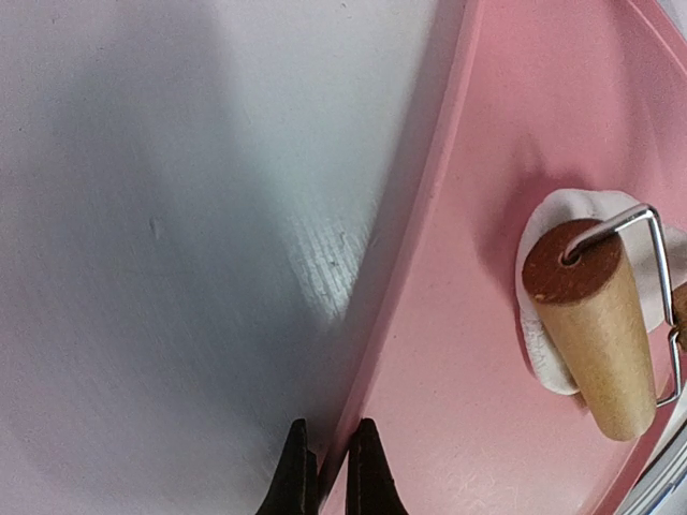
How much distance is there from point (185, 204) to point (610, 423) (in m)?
0.157

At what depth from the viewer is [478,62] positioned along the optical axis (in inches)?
3.71

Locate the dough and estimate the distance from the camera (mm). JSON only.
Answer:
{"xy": [537, 341], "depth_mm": 107}

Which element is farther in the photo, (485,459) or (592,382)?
(485,459)

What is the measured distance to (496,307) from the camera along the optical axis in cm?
10.7

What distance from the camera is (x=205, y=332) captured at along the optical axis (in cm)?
8.9

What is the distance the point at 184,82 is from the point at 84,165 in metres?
0.033

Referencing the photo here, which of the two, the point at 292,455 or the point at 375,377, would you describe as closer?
the point at 292,455

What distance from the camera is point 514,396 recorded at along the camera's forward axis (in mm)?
115

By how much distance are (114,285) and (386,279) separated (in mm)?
72

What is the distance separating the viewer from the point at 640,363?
8.6 cm

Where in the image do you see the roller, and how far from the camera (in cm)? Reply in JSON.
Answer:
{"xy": [593, 322], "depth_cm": 7.8}

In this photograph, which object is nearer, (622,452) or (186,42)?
(186,42)

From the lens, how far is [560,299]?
82 mm

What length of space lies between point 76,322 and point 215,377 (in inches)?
1.62

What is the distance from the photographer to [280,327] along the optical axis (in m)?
0.093

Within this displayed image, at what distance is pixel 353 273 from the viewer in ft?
0.310

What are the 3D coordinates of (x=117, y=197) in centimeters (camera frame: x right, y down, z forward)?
(-5.4, -1.3, 7.9)

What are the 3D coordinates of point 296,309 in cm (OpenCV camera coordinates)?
(-1.0, 1.5, 9.3)
